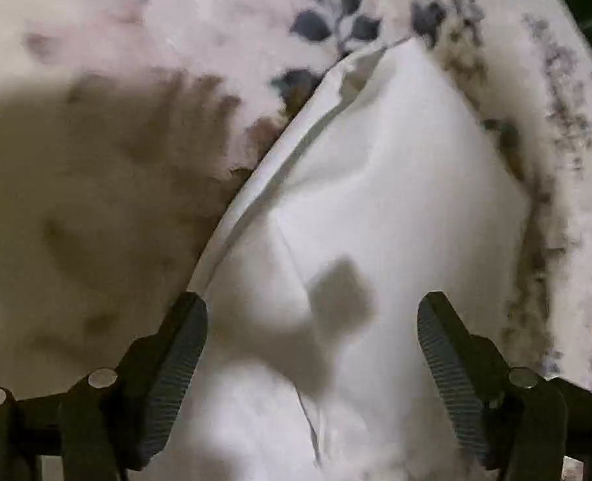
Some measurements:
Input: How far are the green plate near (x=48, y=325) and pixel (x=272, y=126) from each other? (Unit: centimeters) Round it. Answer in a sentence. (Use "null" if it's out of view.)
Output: null
